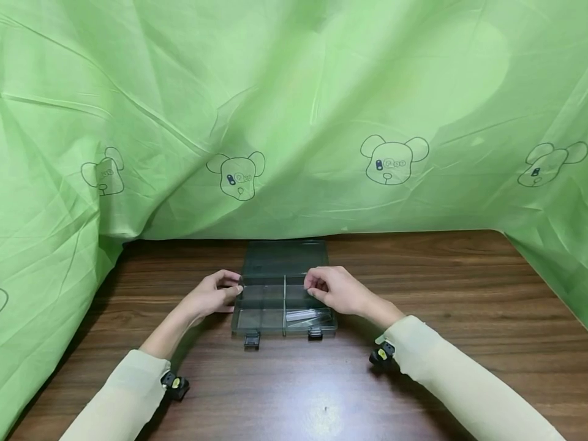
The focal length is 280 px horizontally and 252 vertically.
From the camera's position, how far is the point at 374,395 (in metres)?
0.47

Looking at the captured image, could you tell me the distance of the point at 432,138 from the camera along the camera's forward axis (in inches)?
19.79

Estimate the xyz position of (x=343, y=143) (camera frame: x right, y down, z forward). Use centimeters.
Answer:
(9.1, -15.6, 52.0)

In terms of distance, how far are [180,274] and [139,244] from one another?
0.608ft

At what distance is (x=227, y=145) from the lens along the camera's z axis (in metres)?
0.50

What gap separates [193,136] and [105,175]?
0.25 metres

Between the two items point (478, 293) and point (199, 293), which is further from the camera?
point (478, 293)

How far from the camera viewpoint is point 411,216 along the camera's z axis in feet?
2.17

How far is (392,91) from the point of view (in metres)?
0.45

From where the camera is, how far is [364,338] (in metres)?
0.54

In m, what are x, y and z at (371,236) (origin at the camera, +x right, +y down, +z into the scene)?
(0.210, 0.050, 0.774)

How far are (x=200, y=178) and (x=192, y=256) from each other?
24.8cm

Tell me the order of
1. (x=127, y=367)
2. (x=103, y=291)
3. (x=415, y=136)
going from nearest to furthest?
1. (x=127, y=367)
2. (x=415, y=136)
3. (x=103, y=291)

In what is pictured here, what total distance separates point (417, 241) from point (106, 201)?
0.74 meters

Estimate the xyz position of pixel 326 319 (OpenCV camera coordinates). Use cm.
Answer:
(6.5, 21.7, 56.4)

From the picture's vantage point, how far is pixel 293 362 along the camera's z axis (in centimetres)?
51.0

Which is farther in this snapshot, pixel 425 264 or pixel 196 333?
pixel 425 264

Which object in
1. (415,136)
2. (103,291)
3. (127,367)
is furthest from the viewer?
(103,291)

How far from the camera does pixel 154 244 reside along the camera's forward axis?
0.76 meters

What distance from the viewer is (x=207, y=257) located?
2.310ft

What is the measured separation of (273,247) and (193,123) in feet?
1.25

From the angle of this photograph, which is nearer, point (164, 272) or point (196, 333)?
point (196, 333)

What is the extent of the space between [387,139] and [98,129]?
525mm
